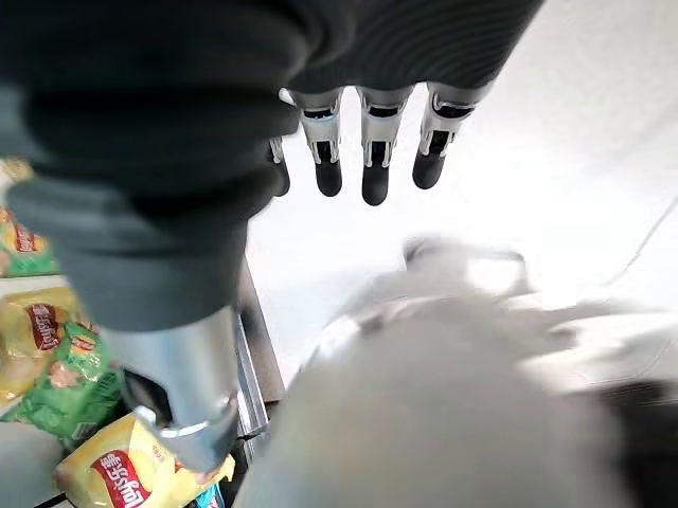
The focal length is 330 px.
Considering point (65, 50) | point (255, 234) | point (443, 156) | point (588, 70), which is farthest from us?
point (255, 234)

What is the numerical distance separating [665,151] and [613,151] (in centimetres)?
6.7

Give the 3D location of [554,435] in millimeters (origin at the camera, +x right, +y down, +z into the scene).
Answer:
(77, 55, 111)

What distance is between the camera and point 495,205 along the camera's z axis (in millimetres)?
558

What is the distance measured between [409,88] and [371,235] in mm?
514

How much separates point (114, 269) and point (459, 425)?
0.110 m

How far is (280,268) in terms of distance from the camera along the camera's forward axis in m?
0.683

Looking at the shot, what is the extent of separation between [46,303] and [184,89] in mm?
744

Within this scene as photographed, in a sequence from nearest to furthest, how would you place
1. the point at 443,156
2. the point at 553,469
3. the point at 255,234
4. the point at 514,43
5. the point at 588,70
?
the point at 514,43 < the point at 553,469 < the point at 443,156 < the point at 588,70 < the point at 255,234

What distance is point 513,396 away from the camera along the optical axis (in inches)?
4.85

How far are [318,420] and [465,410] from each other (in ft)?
0.168

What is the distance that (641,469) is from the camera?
0.107m

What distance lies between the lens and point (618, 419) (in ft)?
0.397

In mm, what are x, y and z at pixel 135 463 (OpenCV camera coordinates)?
(-285, 293, 508)

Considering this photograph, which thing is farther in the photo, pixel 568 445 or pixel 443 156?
pixel 443 156

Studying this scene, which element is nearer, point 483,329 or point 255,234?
point 483,329

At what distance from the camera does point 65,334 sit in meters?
0.591

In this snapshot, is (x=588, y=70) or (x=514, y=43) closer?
(x=514, y=43)

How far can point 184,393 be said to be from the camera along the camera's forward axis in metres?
0.071

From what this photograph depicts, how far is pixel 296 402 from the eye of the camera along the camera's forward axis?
0.405ft

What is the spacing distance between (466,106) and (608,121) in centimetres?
54.3

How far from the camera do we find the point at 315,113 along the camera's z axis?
13.8 cm

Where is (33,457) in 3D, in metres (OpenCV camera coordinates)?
(-0.457, 0.297, 0.523)
